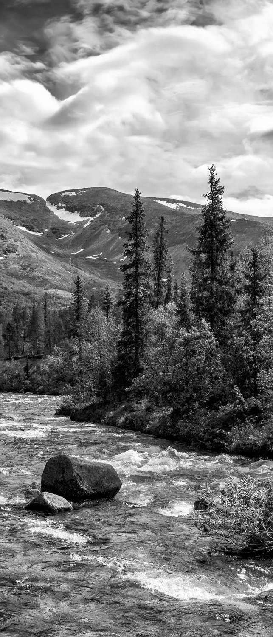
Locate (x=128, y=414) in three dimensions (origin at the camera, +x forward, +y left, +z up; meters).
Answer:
(34.84, 0.60, -7.59)

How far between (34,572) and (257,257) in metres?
24.9

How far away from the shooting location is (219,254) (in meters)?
33.4

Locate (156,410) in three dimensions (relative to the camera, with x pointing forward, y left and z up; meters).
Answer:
(32.75, -1.51, -6.82)

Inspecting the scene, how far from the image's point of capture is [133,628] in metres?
7.34

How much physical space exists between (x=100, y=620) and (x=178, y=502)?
7625mm

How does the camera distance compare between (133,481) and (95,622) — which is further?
(133,481)

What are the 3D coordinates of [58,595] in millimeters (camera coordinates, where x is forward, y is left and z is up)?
(8477, 1491, -5308)

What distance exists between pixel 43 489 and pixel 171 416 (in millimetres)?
16096

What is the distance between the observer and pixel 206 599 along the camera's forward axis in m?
8.49

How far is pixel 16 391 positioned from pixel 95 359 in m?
39.3

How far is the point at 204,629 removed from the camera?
724 cm

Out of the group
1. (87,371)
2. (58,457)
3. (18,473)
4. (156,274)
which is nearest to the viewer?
(58,457)

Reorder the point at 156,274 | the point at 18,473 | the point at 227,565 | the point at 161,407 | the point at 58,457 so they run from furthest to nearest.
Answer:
the point at 156,274, the point at 161,407, the point at 18,473, the point at 58,457, the point at 227,565

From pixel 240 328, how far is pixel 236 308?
226cm

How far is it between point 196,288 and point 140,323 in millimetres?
7301

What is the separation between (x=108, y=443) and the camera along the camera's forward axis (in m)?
26.3

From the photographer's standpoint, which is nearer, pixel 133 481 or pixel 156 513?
pixel 156 513

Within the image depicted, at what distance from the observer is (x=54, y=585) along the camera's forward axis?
29.2ft

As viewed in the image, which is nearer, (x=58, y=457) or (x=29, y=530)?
(x=29, y=530)

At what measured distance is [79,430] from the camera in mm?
31469

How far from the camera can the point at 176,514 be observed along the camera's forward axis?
13727 mm

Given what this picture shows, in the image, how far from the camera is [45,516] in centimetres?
1324
